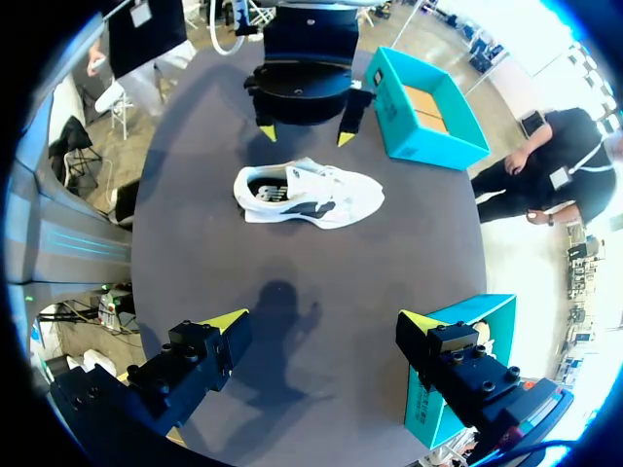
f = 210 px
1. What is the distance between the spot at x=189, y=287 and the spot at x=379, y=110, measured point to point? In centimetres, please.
approx 64.5 centimetres
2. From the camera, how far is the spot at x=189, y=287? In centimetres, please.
The depth is 34.1 centimetres.
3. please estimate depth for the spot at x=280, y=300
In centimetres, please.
I'd estimate 37.9 centimetres.
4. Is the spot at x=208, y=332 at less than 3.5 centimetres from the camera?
no
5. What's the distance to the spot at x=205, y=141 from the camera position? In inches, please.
15.4 inches from the camera.
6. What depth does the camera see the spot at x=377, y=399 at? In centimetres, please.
Roughly 38.0 centimetres.
